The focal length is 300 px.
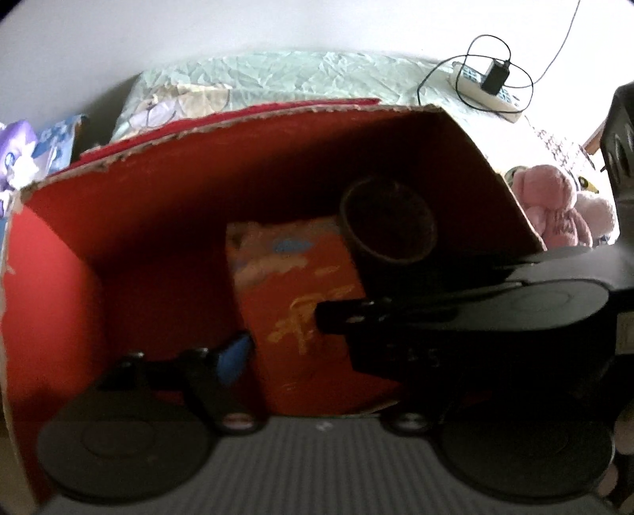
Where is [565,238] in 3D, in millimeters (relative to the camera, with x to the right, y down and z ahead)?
(218, -23, 203)

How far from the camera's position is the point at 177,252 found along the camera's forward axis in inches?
8.73

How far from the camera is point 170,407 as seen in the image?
60 millimetres

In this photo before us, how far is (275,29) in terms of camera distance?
1.284 feet

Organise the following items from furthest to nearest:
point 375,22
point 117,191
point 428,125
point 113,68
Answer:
point 375,22, point 113,68, point 428,125, point 117,191

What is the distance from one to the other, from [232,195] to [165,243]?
6.9cm

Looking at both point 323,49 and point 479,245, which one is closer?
point 479,245

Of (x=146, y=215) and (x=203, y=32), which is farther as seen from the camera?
(x=203, y=32)

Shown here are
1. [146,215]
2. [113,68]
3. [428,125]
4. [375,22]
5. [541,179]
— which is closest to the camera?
[146,215]

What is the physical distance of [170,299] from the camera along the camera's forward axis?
0.702 ft

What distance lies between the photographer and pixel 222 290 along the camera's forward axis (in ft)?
0.739

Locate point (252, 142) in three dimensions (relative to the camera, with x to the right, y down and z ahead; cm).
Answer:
(-4.3, -7.0, 15.7)

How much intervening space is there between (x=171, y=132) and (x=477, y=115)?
51.9cm

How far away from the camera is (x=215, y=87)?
13.91 inches

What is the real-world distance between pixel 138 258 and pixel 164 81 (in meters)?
0.332

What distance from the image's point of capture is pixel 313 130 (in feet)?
0.544

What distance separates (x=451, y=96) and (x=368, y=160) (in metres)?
0.394

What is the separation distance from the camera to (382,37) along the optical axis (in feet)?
1.476

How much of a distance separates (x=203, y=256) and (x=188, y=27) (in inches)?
16.57

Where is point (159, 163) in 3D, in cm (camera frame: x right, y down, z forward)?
(-9.4, -5.6, 13.9)

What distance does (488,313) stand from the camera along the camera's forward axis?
0.068 m

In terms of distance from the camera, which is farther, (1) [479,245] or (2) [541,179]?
(2) [541,179]

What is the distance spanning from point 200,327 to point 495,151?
47.6 centimetres
